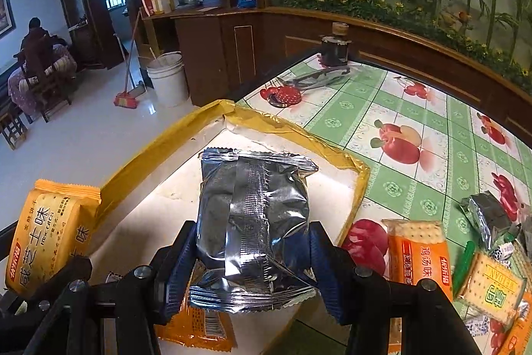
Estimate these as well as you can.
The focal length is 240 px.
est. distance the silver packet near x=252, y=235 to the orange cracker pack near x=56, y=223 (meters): 0.124
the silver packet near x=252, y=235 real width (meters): 0.054
